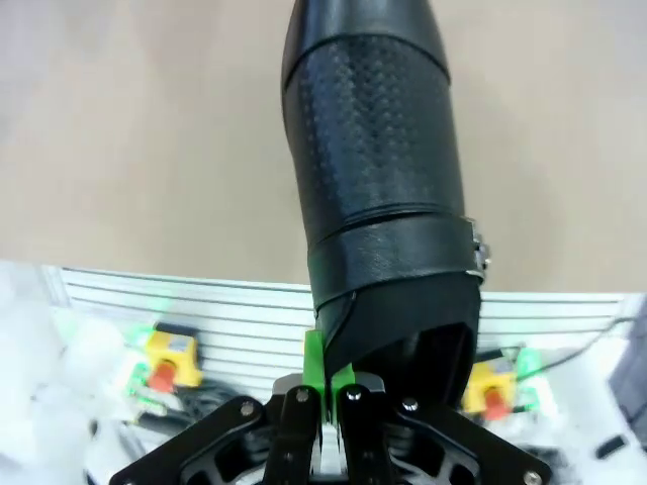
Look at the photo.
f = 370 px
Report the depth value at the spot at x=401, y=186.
11.3 centimeters.
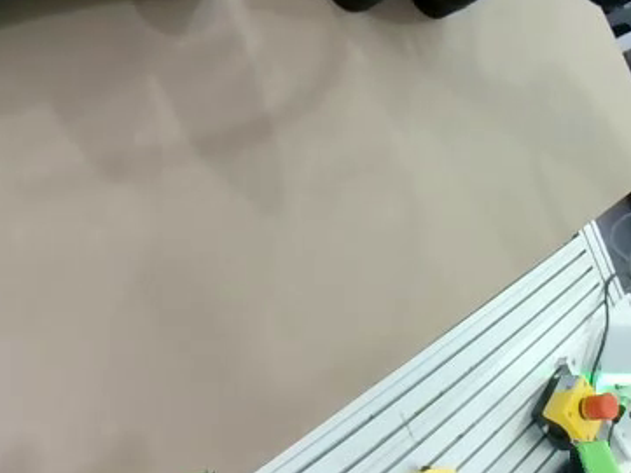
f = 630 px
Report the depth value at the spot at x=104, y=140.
43.5 centimeters.
